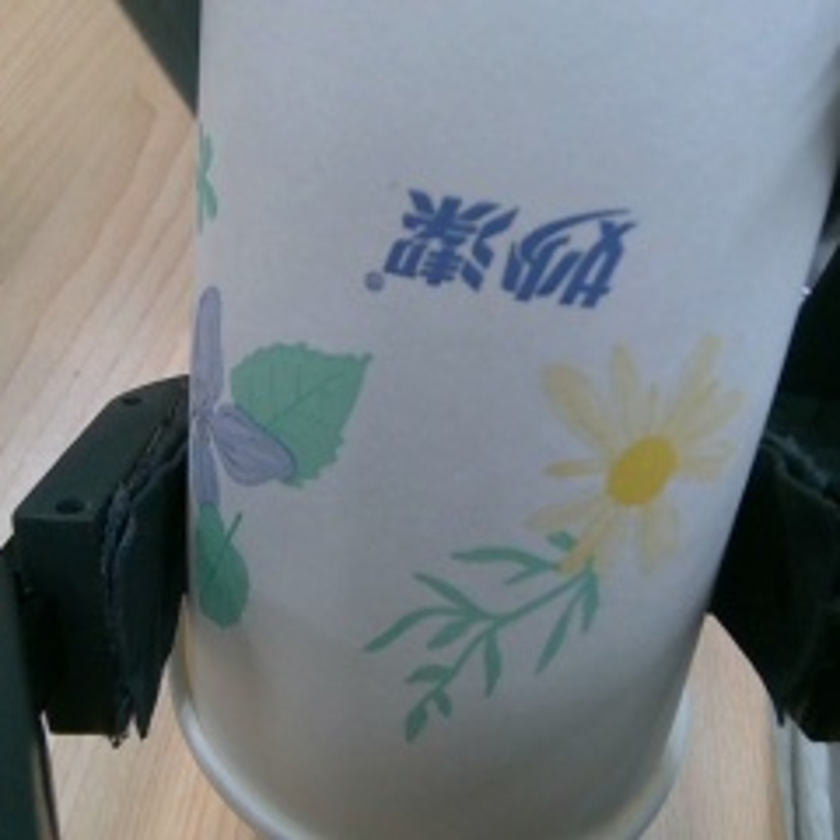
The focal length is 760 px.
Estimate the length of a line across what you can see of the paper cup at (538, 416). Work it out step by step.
Actual span ~ 5.1 cm
Edge pixels: (193, 404), (759, 425)
Apparent span = sqrt((759 - 193)**2 + (425 - 404)**2) = 566 px
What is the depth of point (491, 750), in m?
0.072
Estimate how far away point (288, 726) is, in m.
0.075
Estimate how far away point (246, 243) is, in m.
0.061
